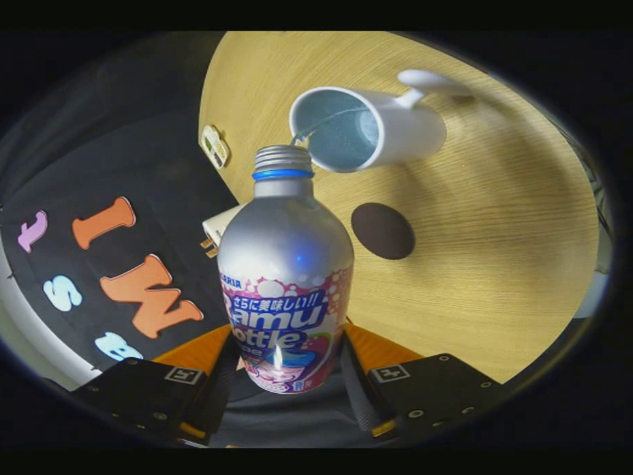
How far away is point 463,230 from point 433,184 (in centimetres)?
5.4

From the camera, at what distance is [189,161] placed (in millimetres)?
558

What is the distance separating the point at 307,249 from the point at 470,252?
17.6 cm

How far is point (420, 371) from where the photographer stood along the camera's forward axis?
2.77 inches

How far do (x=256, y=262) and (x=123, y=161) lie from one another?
0.713 metres

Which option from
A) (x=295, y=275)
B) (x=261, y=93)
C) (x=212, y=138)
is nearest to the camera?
(x=295, y=275)

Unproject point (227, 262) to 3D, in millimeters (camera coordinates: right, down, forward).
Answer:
(-36, 11, 85)

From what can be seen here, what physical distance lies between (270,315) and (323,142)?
0.447 feet

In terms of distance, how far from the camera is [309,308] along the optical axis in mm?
88

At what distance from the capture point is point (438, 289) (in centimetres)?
22.8

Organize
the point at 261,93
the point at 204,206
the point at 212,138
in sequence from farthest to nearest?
1. the point at 204,206
2. the point at 212,138
3. the point at 261,93

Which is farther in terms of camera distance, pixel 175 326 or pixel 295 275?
pixel 175 326

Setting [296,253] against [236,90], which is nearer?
[296,253]

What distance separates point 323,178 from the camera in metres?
0.269

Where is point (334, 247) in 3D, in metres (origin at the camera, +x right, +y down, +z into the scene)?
(0.008, 0.004, 0.090)

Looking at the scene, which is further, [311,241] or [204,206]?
[204,206]

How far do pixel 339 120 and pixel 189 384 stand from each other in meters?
0.207

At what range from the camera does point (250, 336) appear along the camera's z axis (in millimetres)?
93

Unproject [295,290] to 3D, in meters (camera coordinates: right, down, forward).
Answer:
(-0.008, 0.023, 0.083)

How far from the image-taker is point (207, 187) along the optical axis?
592mm

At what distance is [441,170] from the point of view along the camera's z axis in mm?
157

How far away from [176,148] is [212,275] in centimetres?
47.2

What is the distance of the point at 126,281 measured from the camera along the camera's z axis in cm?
46.8
